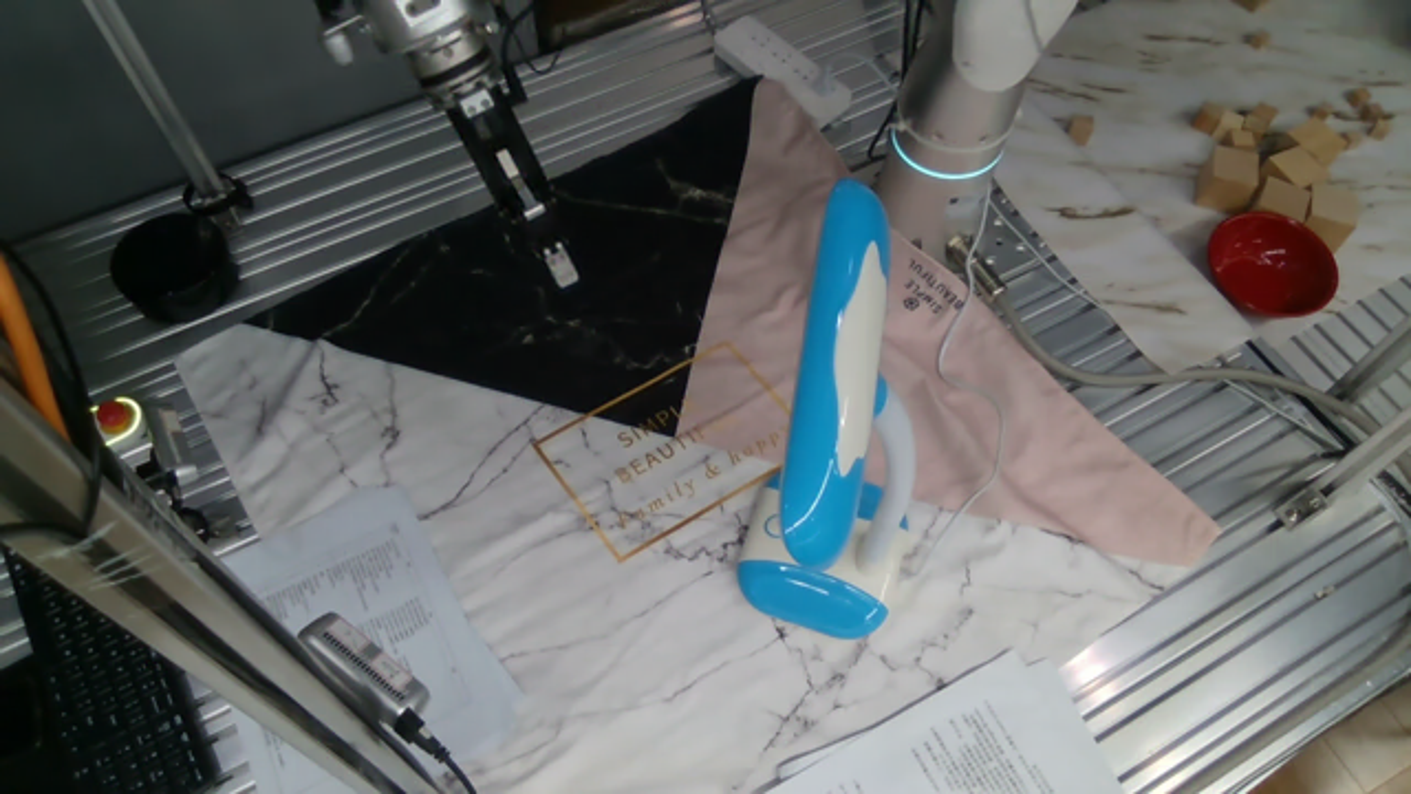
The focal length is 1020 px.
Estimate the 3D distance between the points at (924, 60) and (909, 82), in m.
0.042
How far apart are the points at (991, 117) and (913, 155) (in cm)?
9.7
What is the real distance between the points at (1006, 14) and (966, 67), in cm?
7.1
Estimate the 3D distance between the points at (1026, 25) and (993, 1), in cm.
5.2
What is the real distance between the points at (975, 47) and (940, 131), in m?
0.121
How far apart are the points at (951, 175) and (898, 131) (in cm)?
7.5
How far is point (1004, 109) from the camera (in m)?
1.033
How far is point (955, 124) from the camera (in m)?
1.041
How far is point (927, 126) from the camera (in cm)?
106.1
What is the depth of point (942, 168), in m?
1.098
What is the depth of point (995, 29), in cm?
92.5
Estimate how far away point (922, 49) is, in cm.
102.2
